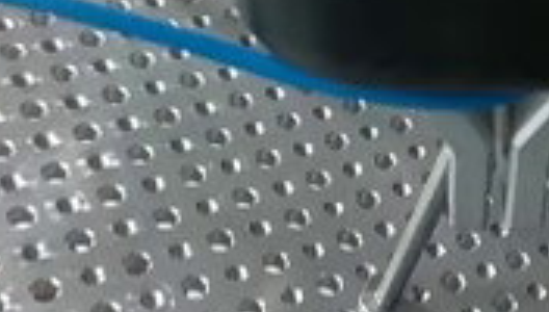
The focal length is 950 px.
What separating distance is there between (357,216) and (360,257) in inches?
0.67

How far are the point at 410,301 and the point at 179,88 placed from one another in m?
0.118

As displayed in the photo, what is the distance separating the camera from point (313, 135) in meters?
0.360

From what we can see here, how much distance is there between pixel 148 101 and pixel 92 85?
2.0cm

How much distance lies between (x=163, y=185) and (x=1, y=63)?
0.076 meters

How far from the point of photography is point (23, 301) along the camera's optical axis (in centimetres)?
30.4

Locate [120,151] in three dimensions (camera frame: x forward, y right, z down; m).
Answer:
(0.343, -0.053, -0.002)

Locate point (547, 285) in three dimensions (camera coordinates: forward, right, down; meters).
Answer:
(0.332, 0.098, 0.047)

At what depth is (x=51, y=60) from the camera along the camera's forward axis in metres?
0.363

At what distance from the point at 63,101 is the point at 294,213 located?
0.091 meters

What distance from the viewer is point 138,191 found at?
333 mm

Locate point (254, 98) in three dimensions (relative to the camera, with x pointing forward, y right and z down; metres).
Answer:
(0.367, -0.008, -0.022)

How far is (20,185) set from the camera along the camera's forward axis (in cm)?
33.0

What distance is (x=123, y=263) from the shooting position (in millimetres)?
317

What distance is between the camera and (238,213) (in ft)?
1.094

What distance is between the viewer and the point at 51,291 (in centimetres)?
31.2

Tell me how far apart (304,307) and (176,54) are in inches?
4.67

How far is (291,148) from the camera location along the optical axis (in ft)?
1.162
